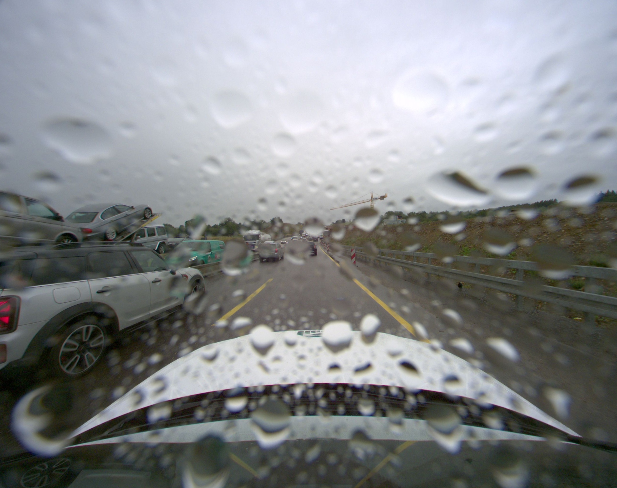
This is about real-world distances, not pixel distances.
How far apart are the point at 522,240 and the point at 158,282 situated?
1695cm

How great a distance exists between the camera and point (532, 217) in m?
14.2

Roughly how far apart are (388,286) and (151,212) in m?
13.9

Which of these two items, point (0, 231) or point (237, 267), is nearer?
point (0, 231)

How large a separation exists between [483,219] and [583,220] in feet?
26.3

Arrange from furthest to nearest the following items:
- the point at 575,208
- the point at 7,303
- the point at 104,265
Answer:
the point at 575,208
the point at 104,265
the point at 7,303

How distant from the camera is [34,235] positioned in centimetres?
772

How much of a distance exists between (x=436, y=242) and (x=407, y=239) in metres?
7.27

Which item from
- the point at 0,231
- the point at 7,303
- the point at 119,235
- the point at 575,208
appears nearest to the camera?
the point at 7,303

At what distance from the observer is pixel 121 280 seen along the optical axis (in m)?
3.40

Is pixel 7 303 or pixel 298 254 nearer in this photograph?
pixel 7 303

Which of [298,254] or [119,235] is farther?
[298,254]

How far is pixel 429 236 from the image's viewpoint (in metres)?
23.9

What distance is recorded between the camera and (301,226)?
2690 centimetres

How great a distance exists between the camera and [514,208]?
1752cm

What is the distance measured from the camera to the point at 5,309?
2.11 m

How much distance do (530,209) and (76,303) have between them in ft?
78.2

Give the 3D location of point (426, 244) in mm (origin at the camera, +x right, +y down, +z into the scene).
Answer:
(11083, 172, 22452)

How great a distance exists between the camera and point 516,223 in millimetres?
14909

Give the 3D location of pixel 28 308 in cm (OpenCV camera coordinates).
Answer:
(-277, 63, 225)

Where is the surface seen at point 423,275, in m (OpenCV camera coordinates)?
(5.20, 1.54, 10.86)

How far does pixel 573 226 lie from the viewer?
11.2 metres

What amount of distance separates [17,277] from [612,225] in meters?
17.1
